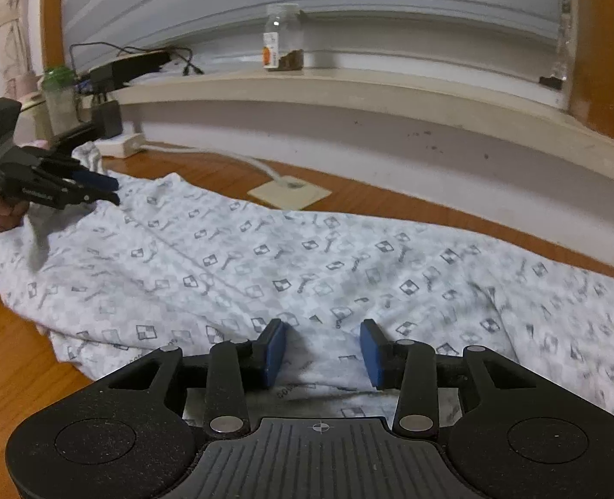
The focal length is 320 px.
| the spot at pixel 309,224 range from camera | 22 centimetres |
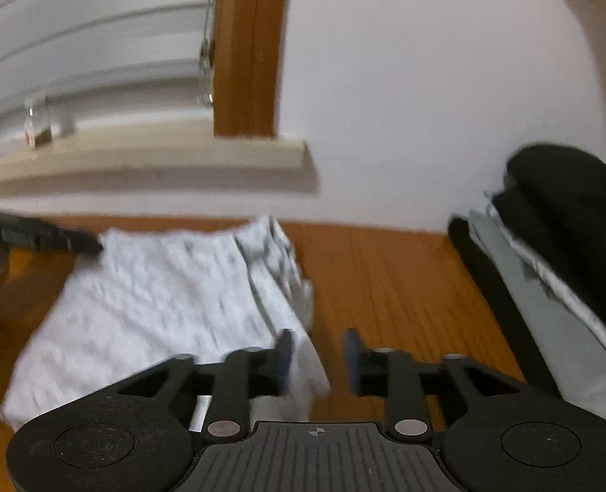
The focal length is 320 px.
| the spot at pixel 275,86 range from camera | 34 centimetres |
